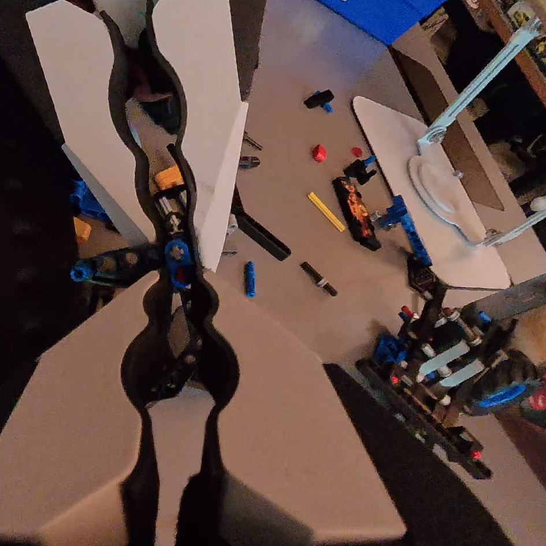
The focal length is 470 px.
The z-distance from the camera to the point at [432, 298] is 34.5 centimeters.
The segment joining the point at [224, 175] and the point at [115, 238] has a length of 10.1 centimeters.
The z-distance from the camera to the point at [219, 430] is 7.6 centimeters.
